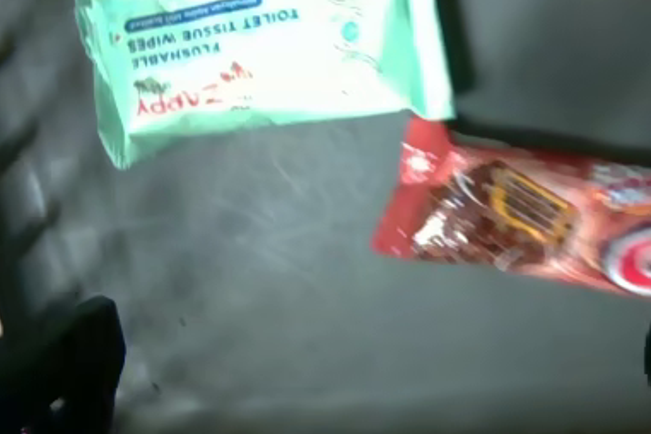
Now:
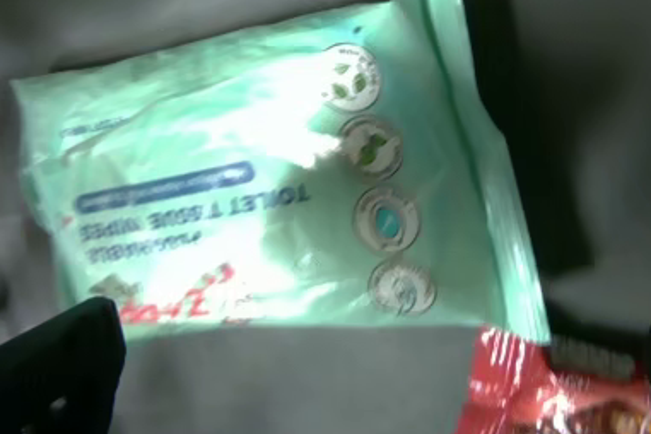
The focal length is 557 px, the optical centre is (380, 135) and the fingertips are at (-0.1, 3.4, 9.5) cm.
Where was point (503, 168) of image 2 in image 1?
[428, 3]
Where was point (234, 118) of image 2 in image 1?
out of view
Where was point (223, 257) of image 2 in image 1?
[234, 59]
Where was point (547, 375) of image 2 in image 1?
[451, 148]
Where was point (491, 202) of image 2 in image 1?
[418, 26]
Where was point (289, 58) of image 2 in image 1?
out of view
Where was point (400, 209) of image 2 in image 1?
[360, 22]
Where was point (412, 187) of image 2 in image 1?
[369, 8]
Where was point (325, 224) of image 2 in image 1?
[309, 33]
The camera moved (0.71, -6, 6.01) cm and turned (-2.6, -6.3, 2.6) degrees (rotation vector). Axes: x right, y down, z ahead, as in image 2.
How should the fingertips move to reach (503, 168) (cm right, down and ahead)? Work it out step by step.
Match in image 1: (428, 3)
Lens distortion: small
Corrected for the turn = (428, 3) rotated by (2.6, 6.3, -2.6) degrees = (485, -30)
Disparity in y = -30 - 168 = -198 px
Pixels from centre = -30 - 135 = -165 px
Depth = (focal length × move down - pixels from centre × move ahead) / disparity = (557 × (-6) - (-165) × 6.01) / (-198) = (-3342 - (-991.65)) / (-198) = -2350.35 / (-198) = 11.9 cm
Right of the camera = (x - centre x) × depth / focal length = (503 - 380) × 11.9 / 557 = 2.6 cm
Down from the camera = (y - centre y) × depth / focal length = (168 - 135) × 11.9 / 557 = 0.7 cm
From the fingertips = (right, down, depth) - fingertips = (2.6, 0.7, 11.9) - (-0.1, 3.4, 9.5) = (2.7, -2.7, 2.4) cm
Between the fingers? no
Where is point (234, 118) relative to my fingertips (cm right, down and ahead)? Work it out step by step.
Match in image 1: out of view, so can't triangulate
Estimated depth ≈ 12.2 cm
Right of the camera = (x - centre x) × depth / focal length = (234 - 380) × 12.2 / 557 = -3.2 cm
Down from the camera = (y - centre y) × depth / focal length = (118 - 135) × 12.2 / 557 = -0.4 cm
From the fingertips = (right, down, depth) - fingertips = (-3.2, -0.4, 12.2) - (-0.1, 3.4, 9.5) = (-3.1, -3.8, 2.7) cm
Between the fingers? no
